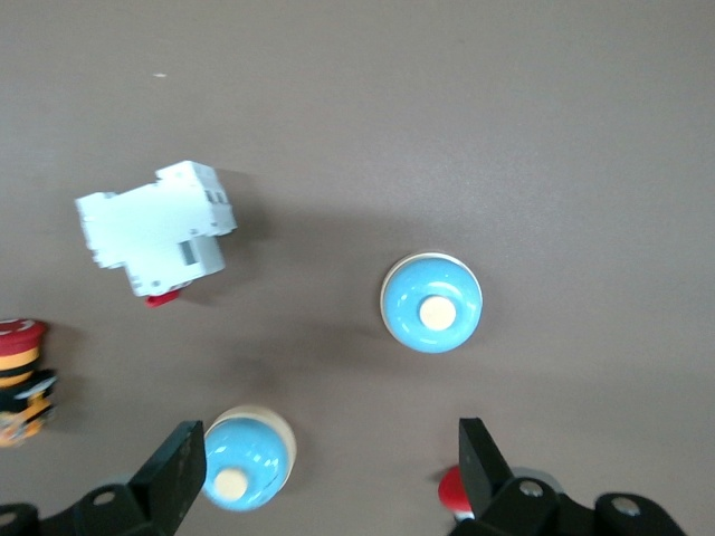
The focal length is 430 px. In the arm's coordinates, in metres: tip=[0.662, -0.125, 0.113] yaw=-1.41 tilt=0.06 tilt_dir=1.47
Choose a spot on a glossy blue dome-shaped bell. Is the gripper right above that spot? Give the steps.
Glossy blue dome-shaped bell: at (430, 296)
Spot straight below the gripper: (353, 339)
Offset right in the image ≈ 0.047 m
Offset up in the image ≈ 0.035 m
Image right, in the arm's axes = (cos(yaw), sin(yaw)) = (cos(-1.41), sin(-1.41)) = (0.160, -0.987)
Image up, in the arm's axes = (-sin(yaw), cos(yaw)) = (0.987, 0.160)
Move = offset right × image right + offset up × image up = 0.047 × (0.160, -0.987) + 0.035 × (0.987, 0.160) = (0.042, -0.041) m
New position = tip + move = (0.662, -0.125) + (0.042, -0.041) = (0.704, -0.166) m
Distance to move = √(0.042² + (-0.041)²) = 0.059 m
Lined up (within 0.02 m)? 0.059 ≥ 0.02, so no
